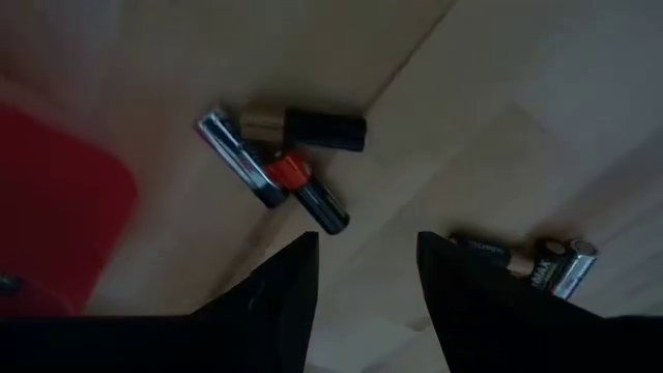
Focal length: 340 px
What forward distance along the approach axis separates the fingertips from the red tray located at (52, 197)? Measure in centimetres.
1.8 centimetres.
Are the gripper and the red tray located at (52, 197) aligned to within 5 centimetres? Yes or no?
No.
